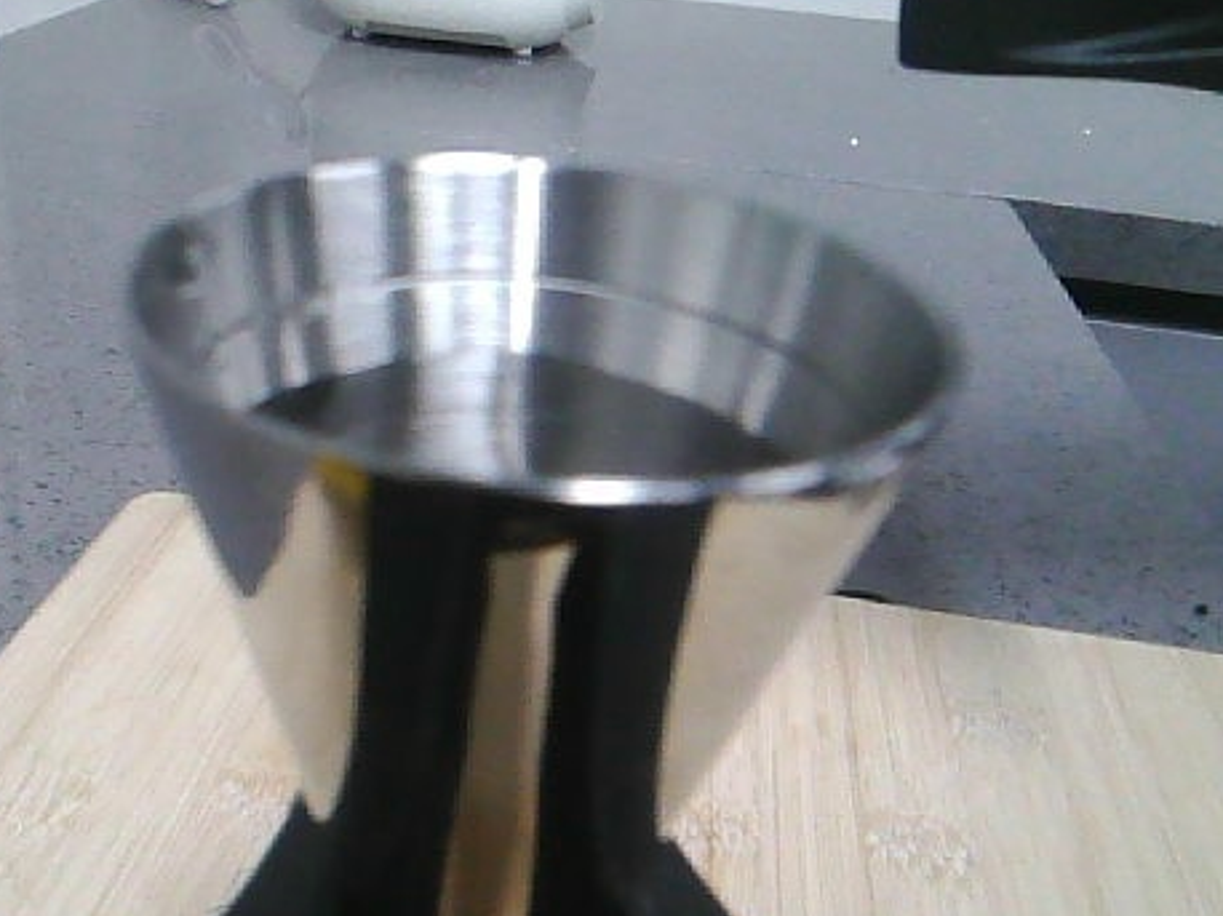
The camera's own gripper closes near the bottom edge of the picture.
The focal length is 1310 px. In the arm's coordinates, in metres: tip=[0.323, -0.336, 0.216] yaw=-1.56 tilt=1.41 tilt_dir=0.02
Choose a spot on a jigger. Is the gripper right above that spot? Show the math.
Jigger: at (538, 436)
Spot straight below the gripper: (472, 878)
Offset right in the image ≈ 0.003 m
Offset up in the image ≈ -0.003 m
Image right, in the arm's axes = (cos(yaw), sin(yaw)) = (cos(-1.56), sin(-1.56)) = (0.011, -1.000)
Image up, in the arm's axes = (-sin(yaw), cos(yaw)) = (1.000, 0.011)
Move = offset right · image right + offset up · image up = 0.003 · (0.011, -1.000) + (-0.003) · (1.000, 0.011) = (-0.003, -0.003) m
New position = tip + move = (0.323, -0.336) + (-0.003, -0.003) = (0.320, -0.339) m
Distance to move = √((-0.003)² + (-0.003)²) = 0.004 m
Lined up (within 0.02 m)? 0.004 < 0.02, so yes
